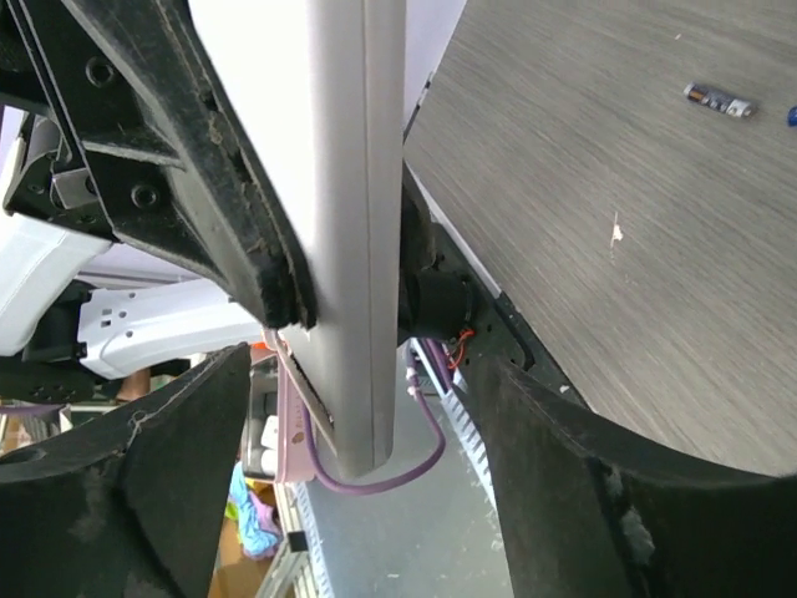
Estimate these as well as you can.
[request] Tell me the sideways offset of the dark battery near 701,94 relative to the end effector.
[reply] right by 0.194 metres
[request] how far do I still have to push forward to be even with the dark battery near 701,94
[reply] around 0.209 metres
